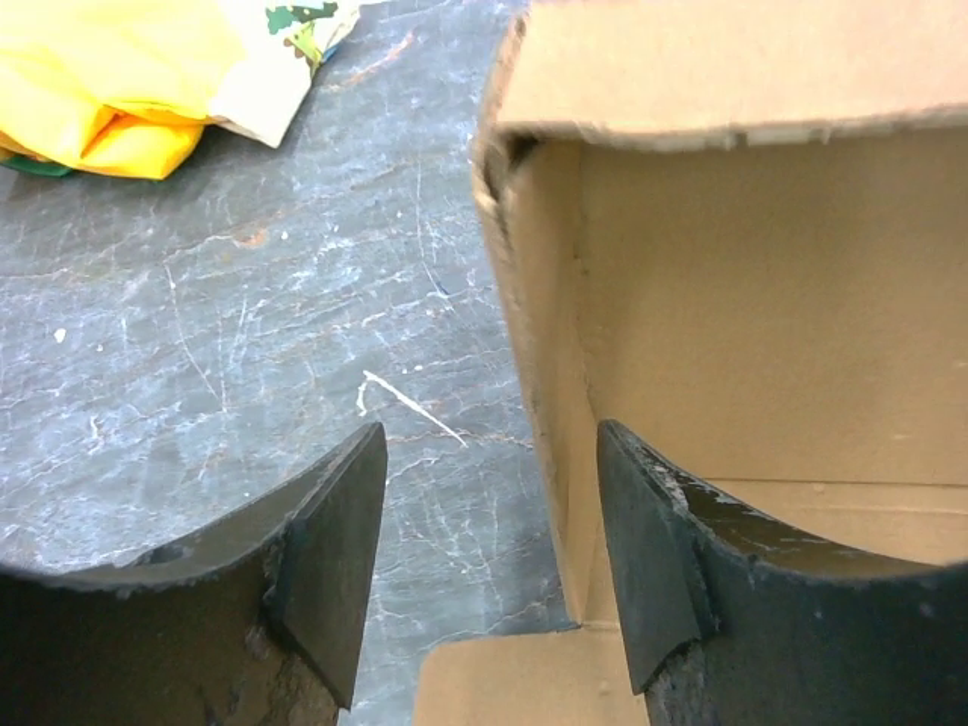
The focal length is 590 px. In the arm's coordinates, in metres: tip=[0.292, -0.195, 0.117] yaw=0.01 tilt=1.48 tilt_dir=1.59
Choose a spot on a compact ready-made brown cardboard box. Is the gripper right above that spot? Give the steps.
Compact ready-made brown cardboard box: pixel (767, 310)
Going straight down, the gripper lands at: (520, 558)
Error right in the picture ≈ 0.080 m
Error up in the picture ≈ 0.038 m
Picture right, in the arm's axes = (cos(yaw), sin(yaw)) = (cos(0.01), sin(0.01)) = (1.000, 0.010)
Picture up, in the arm's axes = (-sin(yaw), cos(yaw)) = (-0.010, 1.000)
Move = error right × picture right + error up × picture up = 0.080 × (1.000, 0.010) + 0.038 × (-0.010, 1.000) = (0.080, 0.039) m
Goal = tip + move = (0.292, -0.195) + (0.080, 0.039) = (0.372, -0.156) m
Length of the move = √(0.080² + 0.039²) = 0.089 m
Lined up (within 0.02 m)? 0.089 ≥ 0.02, so no
